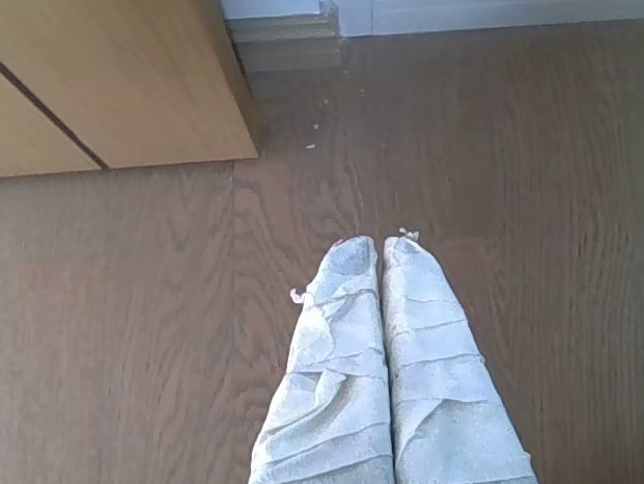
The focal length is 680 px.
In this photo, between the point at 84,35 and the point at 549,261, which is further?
the point at 549,261

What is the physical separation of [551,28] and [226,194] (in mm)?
373

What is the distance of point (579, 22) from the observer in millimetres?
714

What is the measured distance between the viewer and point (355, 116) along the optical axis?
0.700 metres

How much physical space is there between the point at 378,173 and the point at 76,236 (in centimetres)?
30.9

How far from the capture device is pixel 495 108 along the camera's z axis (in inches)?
27.38

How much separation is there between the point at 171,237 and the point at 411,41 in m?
0.318

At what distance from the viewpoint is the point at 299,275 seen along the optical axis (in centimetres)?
65.7

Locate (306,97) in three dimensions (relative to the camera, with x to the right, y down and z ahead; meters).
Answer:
(-0.017, -0.147, 0.706)

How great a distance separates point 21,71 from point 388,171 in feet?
1.132

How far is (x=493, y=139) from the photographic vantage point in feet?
2.255

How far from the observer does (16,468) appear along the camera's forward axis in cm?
62.3

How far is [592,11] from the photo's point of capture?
27.68 inches

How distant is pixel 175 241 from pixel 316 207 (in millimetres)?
144

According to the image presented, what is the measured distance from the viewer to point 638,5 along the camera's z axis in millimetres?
696

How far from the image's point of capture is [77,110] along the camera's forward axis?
554 millimetres

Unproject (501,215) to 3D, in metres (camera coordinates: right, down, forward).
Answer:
(0.174, -0.025, 0.668)

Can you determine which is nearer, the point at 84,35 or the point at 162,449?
the point at 84,35

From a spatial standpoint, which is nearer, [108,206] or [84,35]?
[84,35]

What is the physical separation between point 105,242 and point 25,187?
0.345ft

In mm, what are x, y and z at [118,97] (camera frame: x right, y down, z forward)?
(-160, -113, 539)
